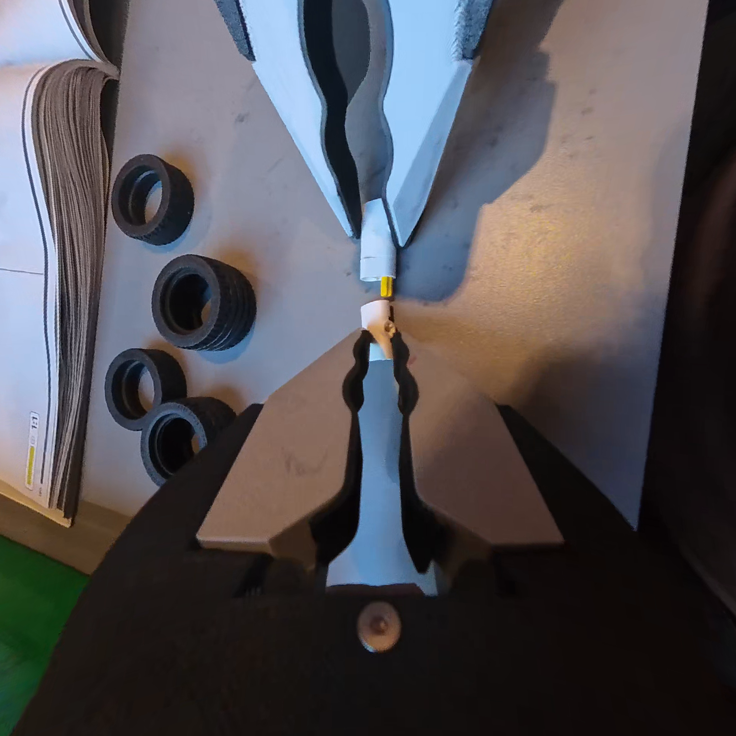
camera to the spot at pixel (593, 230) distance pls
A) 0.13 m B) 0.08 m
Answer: A) 0.13 m
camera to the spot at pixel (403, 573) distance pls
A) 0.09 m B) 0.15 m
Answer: B) 0.15 m
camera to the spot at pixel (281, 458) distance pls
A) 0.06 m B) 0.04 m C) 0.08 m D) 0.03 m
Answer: C) 0.08 m
